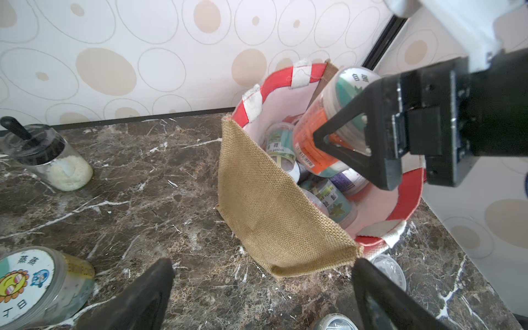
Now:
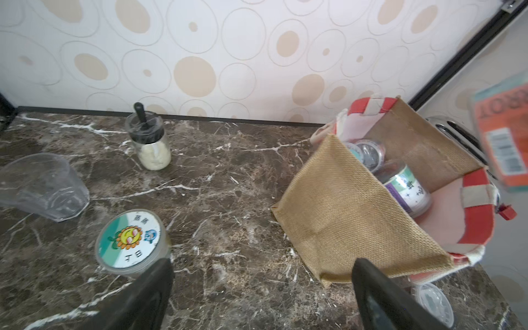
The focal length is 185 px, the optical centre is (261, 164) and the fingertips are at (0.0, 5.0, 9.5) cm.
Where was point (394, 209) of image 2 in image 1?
[301, 200]
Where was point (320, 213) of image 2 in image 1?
[249, 209]
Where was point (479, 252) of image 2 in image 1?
[396, 231]
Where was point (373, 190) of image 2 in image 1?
[280, 180]
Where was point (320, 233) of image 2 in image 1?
[255, 229]
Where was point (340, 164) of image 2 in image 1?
[247, 153]
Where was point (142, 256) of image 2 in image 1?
[26, 307]
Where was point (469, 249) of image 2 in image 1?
[388, 229]
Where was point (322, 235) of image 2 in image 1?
[257, 231]
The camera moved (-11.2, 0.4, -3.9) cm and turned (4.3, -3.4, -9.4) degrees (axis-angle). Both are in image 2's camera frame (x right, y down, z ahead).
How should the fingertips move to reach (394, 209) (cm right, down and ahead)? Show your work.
Same point in image 1: (301, 200)
Lens distortion: small
Corrected for the turn = (301, 200) rotated by (-4.3, 3.4, 9.4) degrees = (306, 222)
Parallax in x = 306 − 394 = -88 px
Pixels from centre = 306 − 261 = 45 px
Depth = (focal length × move right − pixels from centre × move ahead) / parallax = (185 × (-11.2) − 45 × (-3.9)) / (-88) = (-2072 − (-175.5)) / (-88) = -1896.5 / (-88) = 21.6 cm
Right of the camera ≈ 15.6 cm
Down from the camera ≈ 4.9 cm
From the fingertips = (right, down, depth) − fingertips = (15.6, 4.9, 21.6) − (0.0, 5.0, 9.5) = (15.6, -0.1, 12.1) cm
Between the fingers? no
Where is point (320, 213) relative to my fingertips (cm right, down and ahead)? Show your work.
Same point in image 1: (249, 209)
Lens distortion: small
Corrected for the turn = (249, 209) rotated by (-4.3, 3.4, 9.4) degrees = (251, 222)
Parallax in x = 251 − 320 = -69 px
Pixels from centre = 251 − 261 = -10 px
Depth = (focal length × move right − pixels from centre × move ahead) / parallax = (185 × (-11.2) − (-10) × (-3.9)) / (-69) = (-2072 − 39) / (-69) = -2111 / (-69) = 30.6 cm
Right of the camera ≈ 9.8 cm
Down from the camera ≈ 7.6 cm
From the fingertips = (right, down, depth) − fingertips = (9.8, 7.6, 30.6) − (0.0, 5.0, 9.5) = (9.8, 2.6, 21.1) cm
Between the fingers? no
